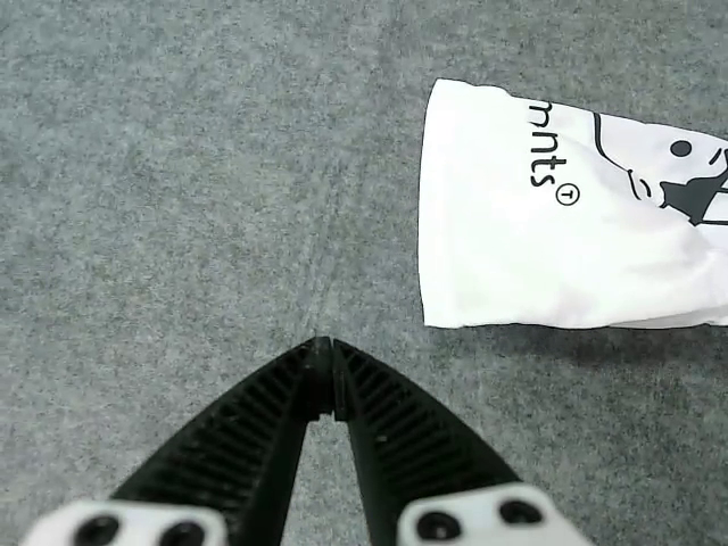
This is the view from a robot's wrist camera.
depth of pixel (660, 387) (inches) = 10.3
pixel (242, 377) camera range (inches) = 11.5
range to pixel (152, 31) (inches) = 14.0
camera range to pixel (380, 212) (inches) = 11.9
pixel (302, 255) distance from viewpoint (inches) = 11.9
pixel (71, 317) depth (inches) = 12.3
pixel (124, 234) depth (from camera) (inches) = 12.6
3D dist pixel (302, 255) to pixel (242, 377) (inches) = 3.0
